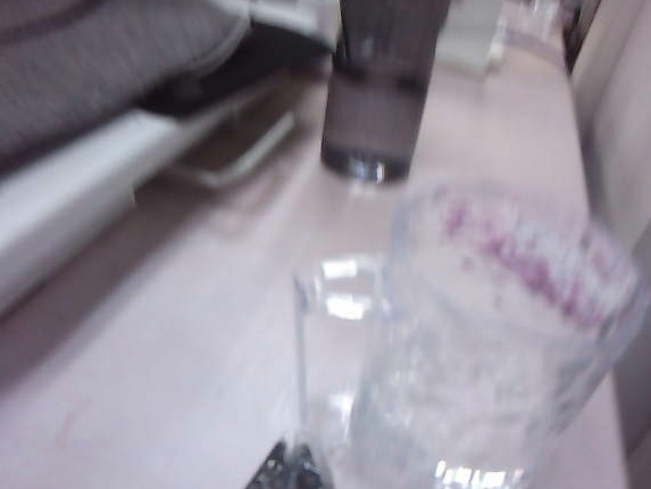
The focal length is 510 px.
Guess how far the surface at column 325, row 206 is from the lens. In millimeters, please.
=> 346
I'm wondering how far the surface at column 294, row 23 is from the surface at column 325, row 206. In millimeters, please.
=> 212
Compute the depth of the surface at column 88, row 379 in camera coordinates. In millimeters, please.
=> 217
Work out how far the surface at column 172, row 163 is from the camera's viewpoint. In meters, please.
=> 0.317
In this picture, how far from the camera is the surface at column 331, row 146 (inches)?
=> 14.9
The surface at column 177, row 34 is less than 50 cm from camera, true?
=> yes
